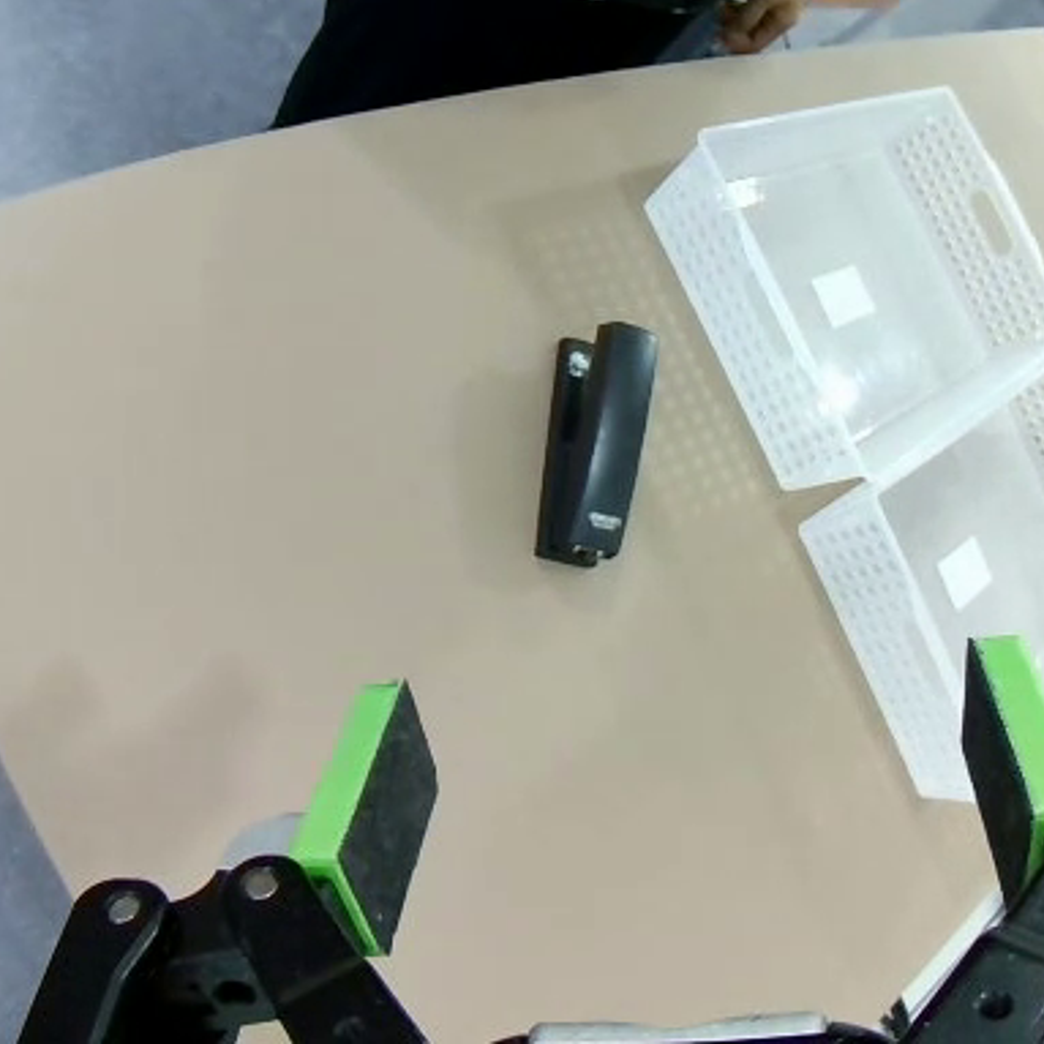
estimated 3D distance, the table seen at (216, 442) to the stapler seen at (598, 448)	17.4 centimetres
